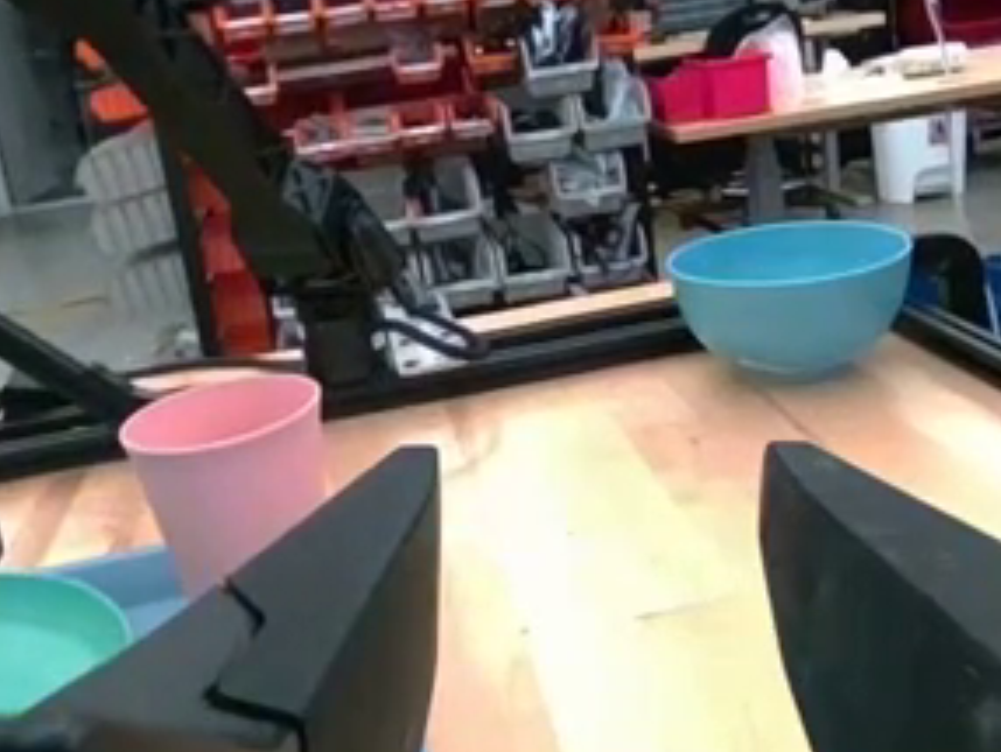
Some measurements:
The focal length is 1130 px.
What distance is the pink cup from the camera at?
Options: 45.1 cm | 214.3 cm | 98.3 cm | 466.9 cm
45.1 cm
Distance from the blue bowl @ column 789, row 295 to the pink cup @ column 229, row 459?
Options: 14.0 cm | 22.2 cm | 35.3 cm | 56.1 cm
35.3 cm
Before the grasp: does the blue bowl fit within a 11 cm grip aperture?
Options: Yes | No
No
